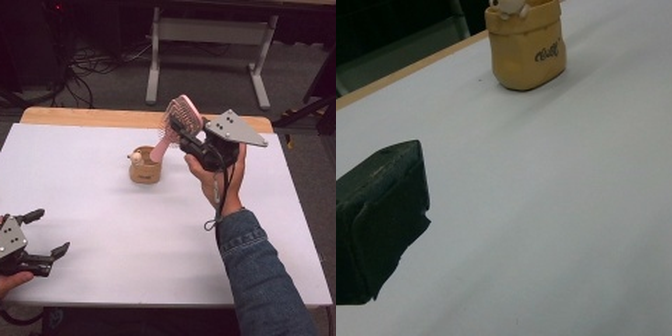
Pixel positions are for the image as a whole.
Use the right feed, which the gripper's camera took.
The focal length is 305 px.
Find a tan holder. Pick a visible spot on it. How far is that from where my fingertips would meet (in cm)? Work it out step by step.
Where the fingertips would meet: at (567, 173), depth ≈ 11.2 cm
Tan holder: at (527, 48), depth ≈ 29.9 cm
Ahead = object depth − fingertip depth = 29.9 − 11.2 = 18.7 cm
Right of the fingertips ≈ -2.3 cm
Down from the fingertips ≈ -12.0 cm
Total distance = √(ahead² + right² + down²) = √(18.7² + (-2.3)² + (-12.0)²) = 22.3 cm
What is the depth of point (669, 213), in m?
0.18
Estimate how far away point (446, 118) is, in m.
0.31
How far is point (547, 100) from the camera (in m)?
0.31
